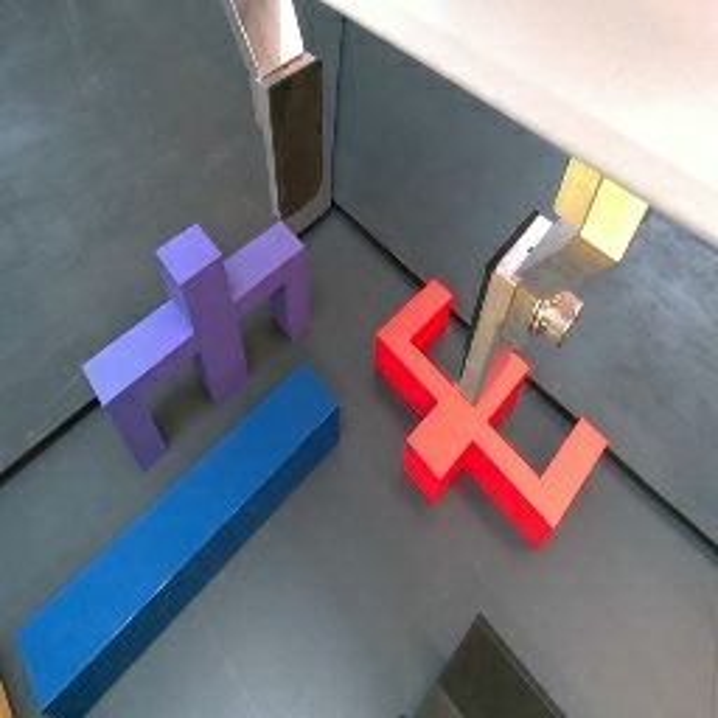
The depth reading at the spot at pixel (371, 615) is 26.8 cm.
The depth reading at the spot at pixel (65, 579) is 27.7 cm.
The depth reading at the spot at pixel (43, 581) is 27.6 cm.
